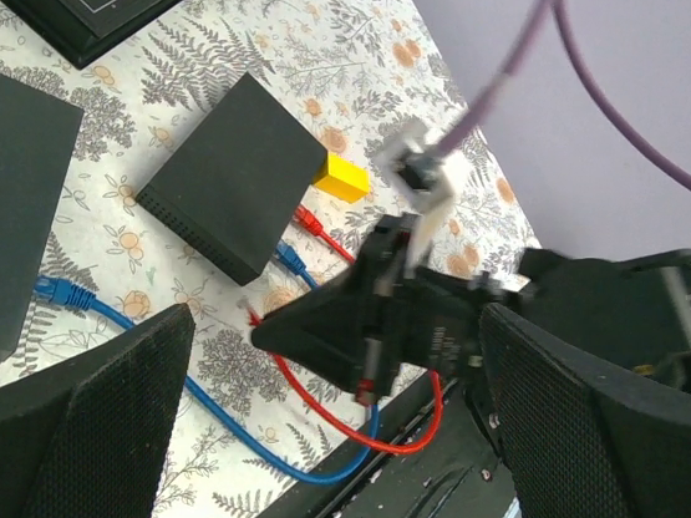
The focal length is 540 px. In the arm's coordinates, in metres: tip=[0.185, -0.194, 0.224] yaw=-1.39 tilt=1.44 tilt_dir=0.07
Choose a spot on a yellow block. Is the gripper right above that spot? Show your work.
Yellow block: at (341, 179)
Where the gripper would land: (79, 425)
Gap right in the image ≈ 0.167 m
Gap up in the image ≈ 0.235 m
Image right, in the arm's axes = (cos(yaw), sin(yaw)) = (cos(-1.39), sin(-1.39)) = (0.180, -0.984)
Image up, in the arm's axes = (-sin(yaw), cos(yaw)) = (0.984, 0.180)
Move = gap right × image right + gap up × image up = 0.167 × (0.180, -0.984) + 0.235 × (0.984, 0.180) = (0.261, -0.122) m
Goal = tip + move = (0.185, -0.194) + (0.261, -0.122) = (0.446, -0.316) m
Distance to move = √(0.261² + (-0.122)²) = 0.288 m
Lined up (within 0.02 m)? 0.288 ≥ 0.02, so no
